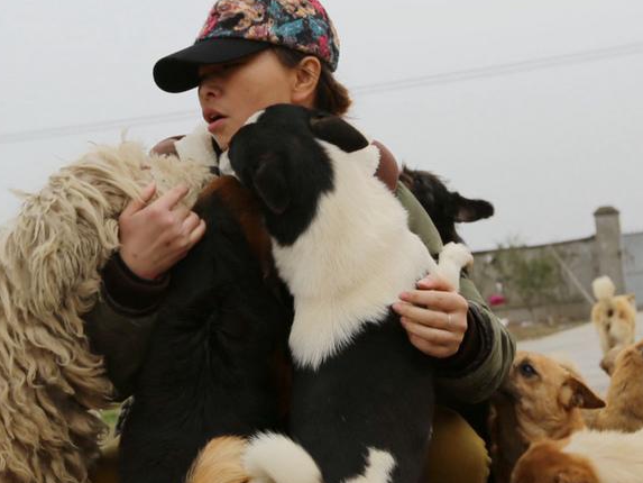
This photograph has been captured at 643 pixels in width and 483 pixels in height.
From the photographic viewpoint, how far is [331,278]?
2.49 m

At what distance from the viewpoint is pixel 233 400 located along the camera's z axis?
246cm

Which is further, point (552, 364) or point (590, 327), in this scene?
point (590, 327)

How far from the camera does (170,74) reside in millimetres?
2932

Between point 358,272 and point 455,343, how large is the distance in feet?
0.91

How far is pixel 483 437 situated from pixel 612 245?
21.6 metres

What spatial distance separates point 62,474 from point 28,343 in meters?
0.32

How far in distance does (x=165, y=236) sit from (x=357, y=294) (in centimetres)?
47

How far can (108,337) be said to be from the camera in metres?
2.59

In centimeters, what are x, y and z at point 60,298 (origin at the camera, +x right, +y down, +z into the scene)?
(-62, 13, 254)

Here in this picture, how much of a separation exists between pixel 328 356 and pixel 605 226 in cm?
2287

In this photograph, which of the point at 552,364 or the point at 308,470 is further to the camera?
the point at 552,364

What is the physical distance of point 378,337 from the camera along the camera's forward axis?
2.44 metres

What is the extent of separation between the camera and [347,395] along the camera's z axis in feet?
7.70

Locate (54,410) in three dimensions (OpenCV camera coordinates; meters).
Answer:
(-0.63, 0.40, 2.52)

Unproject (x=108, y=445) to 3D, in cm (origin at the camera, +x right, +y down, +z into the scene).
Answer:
(-57, 55, 286)

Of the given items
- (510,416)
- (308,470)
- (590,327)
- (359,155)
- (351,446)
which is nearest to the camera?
(308,470)

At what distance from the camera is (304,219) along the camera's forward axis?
253 cm

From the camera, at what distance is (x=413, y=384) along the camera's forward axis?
2469 millimetres

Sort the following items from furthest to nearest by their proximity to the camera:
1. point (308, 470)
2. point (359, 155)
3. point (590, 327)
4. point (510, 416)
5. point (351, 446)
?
point (590, 327), point (510, 416), point (359, 155), point (351, 446), point (308, 470)

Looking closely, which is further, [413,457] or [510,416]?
[510,416]

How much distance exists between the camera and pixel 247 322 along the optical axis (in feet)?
8.35

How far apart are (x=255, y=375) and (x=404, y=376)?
351 mm
